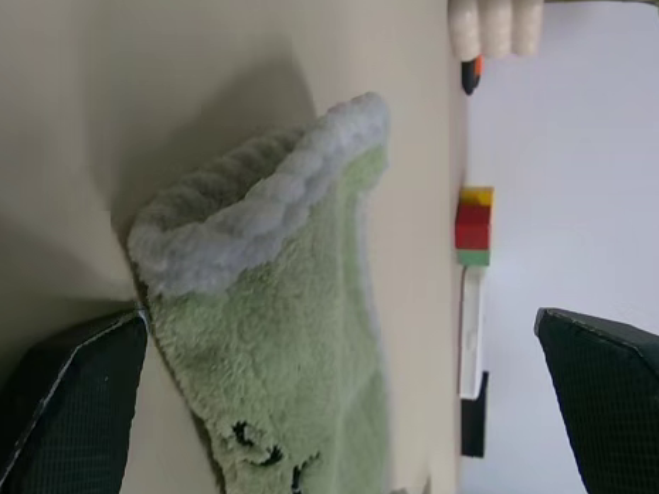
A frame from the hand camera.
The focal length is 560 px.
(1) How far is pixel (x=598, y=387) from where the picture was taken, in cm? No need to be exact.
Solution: Somewhere near 8 centimetres.
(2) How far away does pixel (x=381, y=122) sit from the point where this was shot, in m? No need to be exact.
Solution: About 0.15 metres from the camera.
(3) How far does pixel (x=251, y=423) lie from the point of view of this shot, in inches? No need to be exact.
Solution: It's roughly 4 inches from the lens.
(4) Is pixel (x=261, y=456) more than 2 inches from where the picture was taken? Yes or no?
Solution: Yes
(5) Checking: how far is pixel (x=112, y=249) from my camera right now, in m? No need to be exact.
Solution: Looks like 0.09 metres.
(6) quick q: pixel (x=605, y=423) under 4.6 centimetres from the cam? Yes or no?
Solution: No
